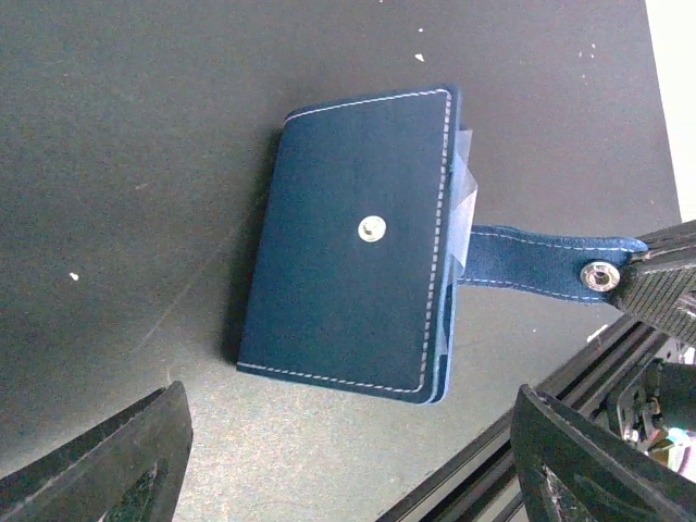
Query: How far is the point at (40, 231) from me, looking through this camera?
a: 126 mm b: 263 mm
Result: a
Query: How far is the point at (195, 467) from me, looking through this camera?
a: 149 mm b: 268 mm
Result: a
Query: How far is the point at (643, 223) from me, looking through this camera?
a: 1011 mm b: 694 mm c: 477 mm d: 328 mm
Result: c
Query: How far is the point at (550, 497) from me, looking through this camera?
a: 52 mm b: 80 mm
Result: b
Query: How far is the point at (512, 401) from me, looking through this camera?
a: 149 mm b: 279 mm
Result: b
